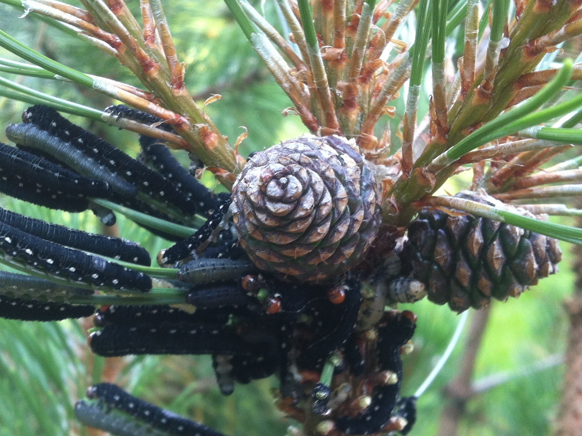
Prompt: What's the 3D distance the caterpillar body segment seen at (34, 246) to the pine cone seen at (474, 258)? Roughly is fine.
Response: 2 inches

